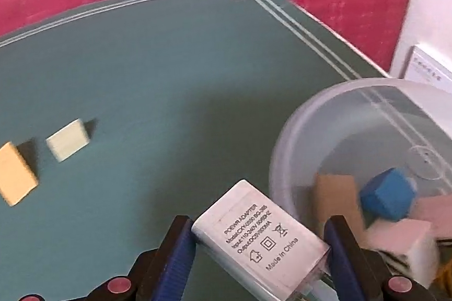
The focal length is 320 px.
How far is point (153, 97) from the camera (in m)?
0.28
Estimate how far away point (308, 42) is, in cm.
36.1
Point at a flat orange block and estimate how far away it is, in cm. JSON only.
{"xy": [10, 174], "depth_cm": 18.9}
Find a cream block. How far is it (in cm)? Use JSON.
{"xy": [67, 140], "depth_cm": 21.8}
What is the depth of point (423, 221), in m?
0.17
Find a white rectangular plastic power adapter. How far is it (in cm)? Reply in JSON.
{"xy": [261, 244], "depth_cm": 10.4}
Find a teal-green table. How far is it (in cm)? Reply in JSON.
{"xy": [135, 85], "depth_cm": 29.0}
